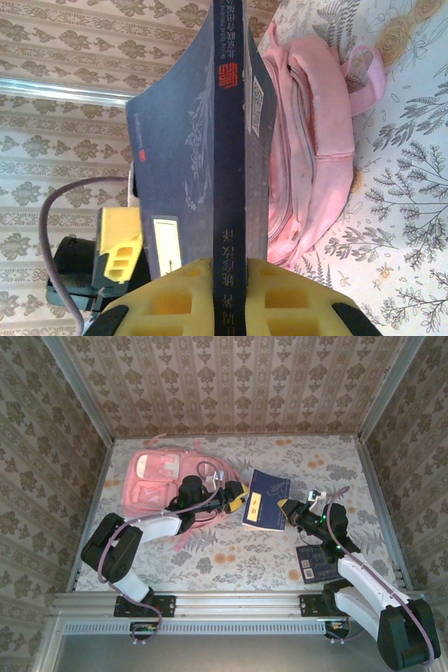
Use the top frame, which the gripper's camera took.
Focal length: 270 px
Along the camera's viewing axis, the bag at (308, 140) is 11.1 in out.
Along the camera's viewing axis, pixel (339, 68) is 11.6 in out.
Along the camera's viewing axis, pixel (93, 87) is 33.5 in out.
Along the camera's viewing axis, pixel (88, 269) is 11.0 in out.
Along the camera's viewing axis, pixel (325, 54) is 11.9 in out.
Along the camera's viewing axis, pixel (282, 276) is 3.0 in out.
